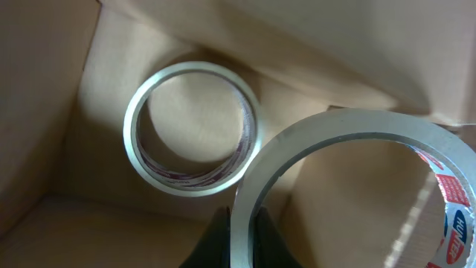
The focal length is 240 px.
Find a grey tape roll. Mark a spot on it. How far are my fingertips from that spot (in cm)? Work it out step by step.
Where the fingertips would meet: pixel (237, 220), depth ≈ 9.5 cm
Grey tape roll: pixel (181, 184), depth ≈ 16.9 cm
Ahead = object depth − fingertip depth = 16.9 − 9.5 = 7.4 cm
Right of the fingertips ≈ -4.0 cm
Down from the fingertips ≈ 0.2 cm
Distance = √(ahead² + right² + down²) = √(7.4² + (-4.0)² + 0.2²) = 8.4 cm
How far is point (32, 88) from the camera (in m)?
0.106
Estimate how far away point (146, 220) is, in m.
0.176
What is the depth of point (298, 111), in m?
0.203
